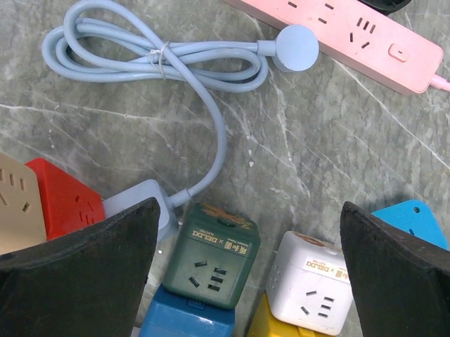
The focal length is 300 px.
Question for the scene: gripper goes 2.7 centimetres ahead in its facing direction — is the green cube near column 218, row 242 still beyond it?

no

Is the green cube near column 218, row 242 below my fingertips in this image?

yes

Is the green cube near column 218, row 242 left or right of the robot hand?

left

